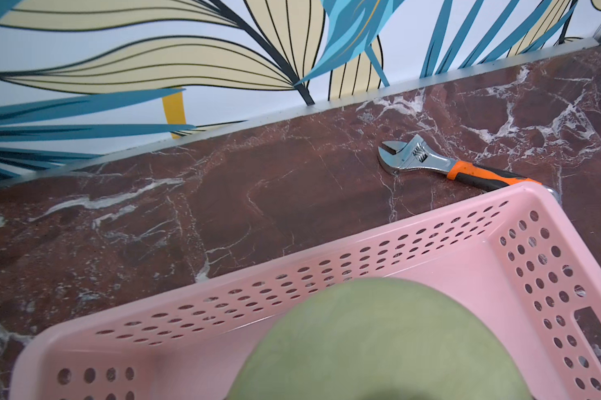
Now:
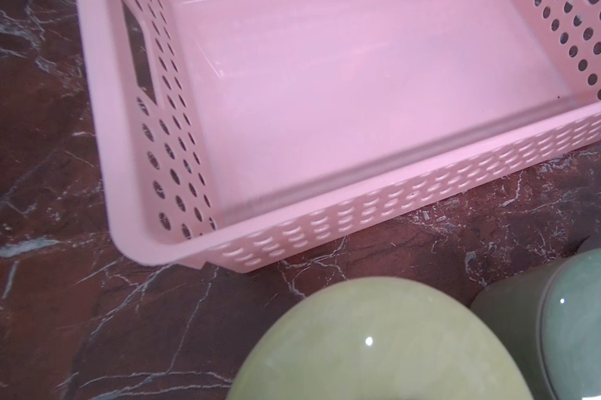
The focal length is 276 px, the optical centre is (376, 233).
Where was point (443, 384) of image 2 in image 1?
moved
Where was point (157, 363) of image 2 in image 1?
out of view
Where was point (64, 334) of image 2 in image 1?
out of view
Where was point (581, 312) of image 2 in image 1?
out of view
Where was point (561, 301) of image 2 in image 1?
out of view
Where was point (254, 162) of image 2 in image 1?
out of view
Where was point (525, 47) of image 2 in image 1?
[544, 384]
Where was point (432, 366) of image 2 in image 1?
moved
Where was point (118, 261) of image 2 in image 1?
out of view
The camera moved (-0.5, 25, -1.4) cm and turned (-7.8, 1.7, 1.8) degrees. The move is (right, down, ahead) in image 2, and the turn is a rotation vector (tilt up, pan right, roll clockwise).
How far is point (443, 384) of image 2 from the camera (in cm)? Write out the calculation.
Same point in image 1: it moved, so can't triangulate
Depth ≈ 6.5 cm
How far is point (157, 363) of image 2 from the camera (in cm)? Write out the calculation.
Same point in image 1: out of view, so can't triangulate
Depth ≈ 16.4 cm
